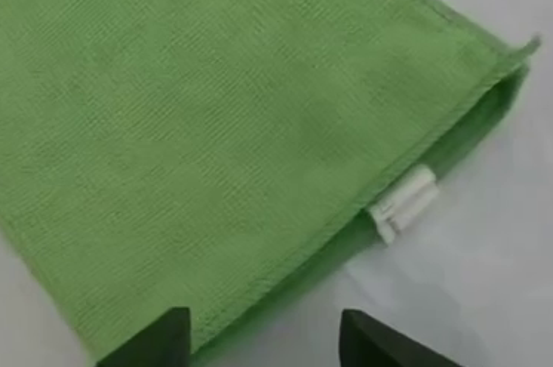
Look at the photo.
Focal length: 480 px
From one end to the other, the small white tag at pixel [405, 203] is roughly 23 millimetres.
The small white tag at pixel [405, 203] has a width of 12 millimetres.
